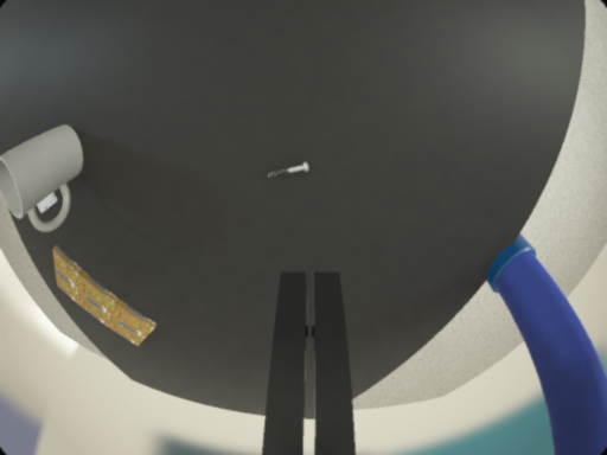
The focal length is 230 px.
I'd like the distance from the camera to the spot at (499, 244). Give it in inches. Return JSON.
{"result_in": 8.8}

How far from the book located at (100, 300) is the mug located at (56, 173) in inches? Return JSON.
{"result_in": 11.1}

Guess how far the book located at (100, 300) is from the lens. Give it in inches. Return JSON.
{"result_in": 11.7}

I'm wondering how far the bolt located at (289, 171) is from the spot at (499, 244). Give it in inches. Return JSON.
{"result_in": 10.8}

